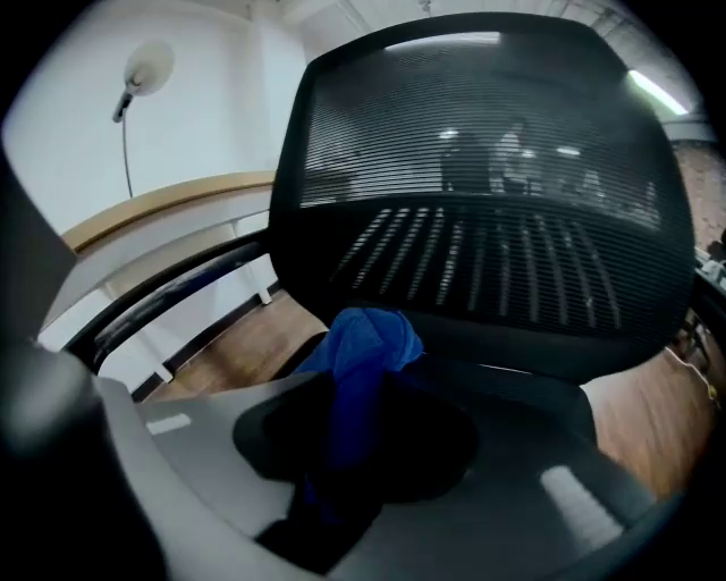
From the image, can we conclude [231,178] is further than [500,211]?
Yes

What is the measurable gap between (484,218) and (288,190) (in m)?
0.218

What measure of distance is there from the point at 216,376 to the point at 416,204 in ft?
3.846

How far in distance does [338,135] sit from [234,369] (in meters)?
1.097

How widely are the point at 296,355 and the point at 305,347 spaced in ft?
0.073

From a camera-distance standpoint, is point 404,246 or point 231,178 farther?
point 231,178

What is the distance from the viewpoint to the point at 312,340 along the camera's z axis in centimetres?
31.1

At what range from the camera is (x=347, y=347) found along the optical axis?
10.1cm

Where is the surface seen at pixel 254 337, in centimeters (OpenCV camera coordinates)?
(-68.0, 32.3, 97.9)

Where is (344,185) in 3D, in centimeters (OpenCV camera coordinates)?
(-1.7, -10.9, 16.7)

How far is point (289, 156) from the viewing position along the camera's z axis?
0.184 meters

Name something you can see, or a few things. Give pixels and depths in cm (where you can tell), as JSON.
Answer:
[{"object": "bunched blue cloth", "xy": [365, 340], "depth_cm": 10.1}, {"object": "black mesh backrest", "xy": [488, 170]}]

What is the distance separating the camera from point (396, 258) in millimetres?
168

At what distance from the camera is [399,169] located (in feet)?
0.471

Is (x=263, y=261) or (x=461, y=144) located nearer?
(x=461, y=144)

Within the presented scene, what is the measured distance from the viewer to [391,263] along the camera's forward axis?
0.171m

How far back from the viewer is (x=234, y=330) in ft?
3.431

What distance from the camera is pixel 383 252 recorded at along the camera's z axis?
0.170 metres
